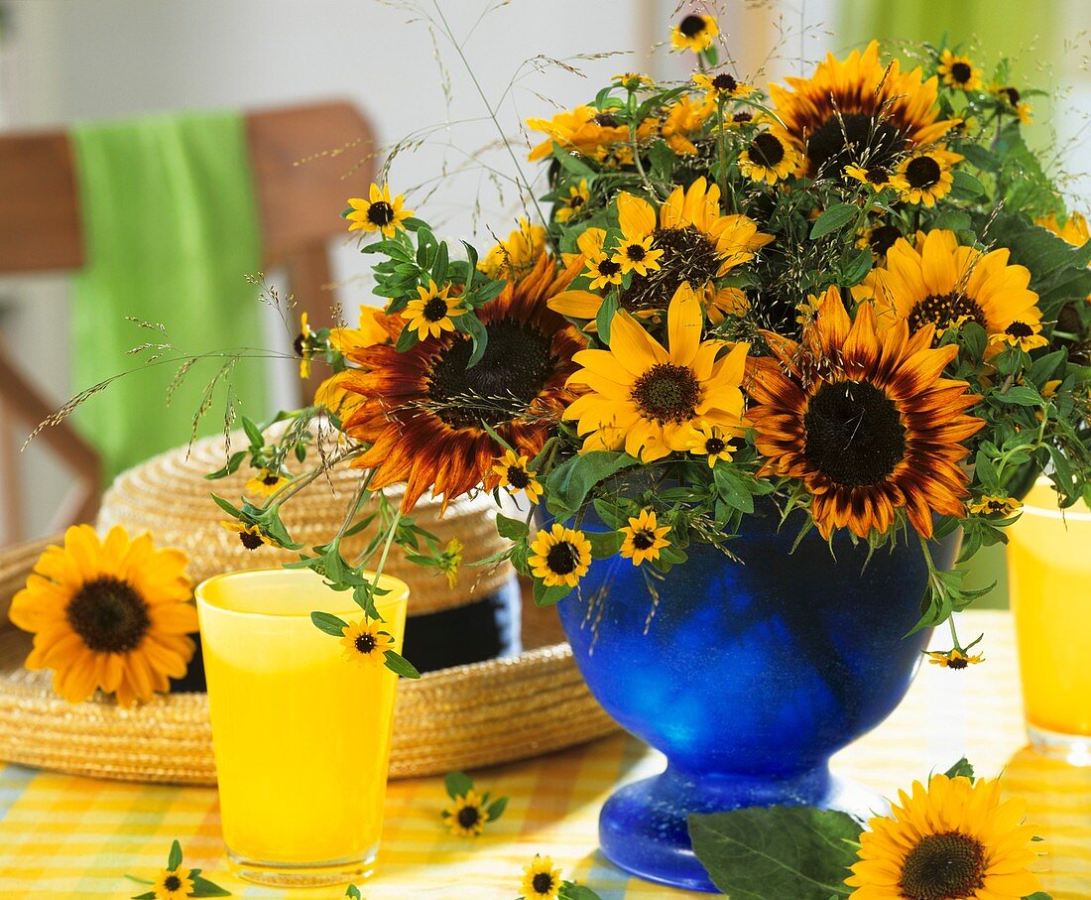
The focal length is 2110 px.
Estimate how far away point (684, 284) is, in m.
0.73
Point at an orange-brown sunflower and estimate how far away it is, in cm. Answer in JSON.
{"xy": [460, 397], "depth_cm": 74.2}
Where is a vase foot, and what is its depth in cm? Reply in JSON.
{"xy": [677, 797], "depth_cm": 85.5}
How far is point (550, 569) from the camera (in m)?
0.73
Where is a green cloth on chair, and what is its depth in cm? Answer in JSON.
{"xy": [163, 276], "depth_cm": 180.9}
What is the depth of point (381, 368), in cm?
77.3
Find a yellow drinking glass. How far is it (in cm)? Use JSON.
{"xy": [297, 725], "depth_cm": 83.0}
